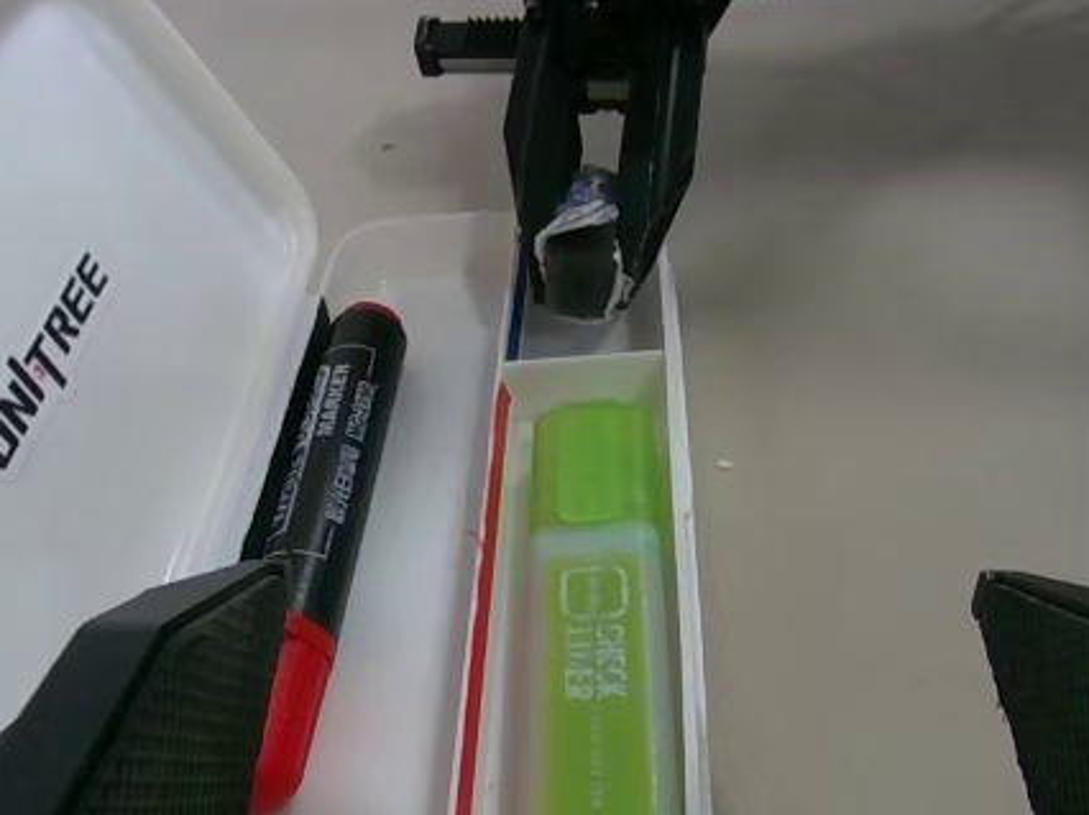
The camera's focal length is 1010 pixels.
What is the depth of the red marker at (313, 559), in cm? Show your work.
Physical size ≈ 1.7 cm
Edge pixels: (270, 549), (355, 569)
Size in pixels = √((355 − 270)² + (569 − 549)²) = 87 px
Distance = focal length × physical size ÷ size in pixels = 1010 × 1.7 ÷ 87 = 19.7 cm
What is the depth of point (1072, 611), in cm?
8.8
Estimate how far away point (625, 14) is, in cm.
23.8
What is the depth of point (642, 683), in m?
0.173
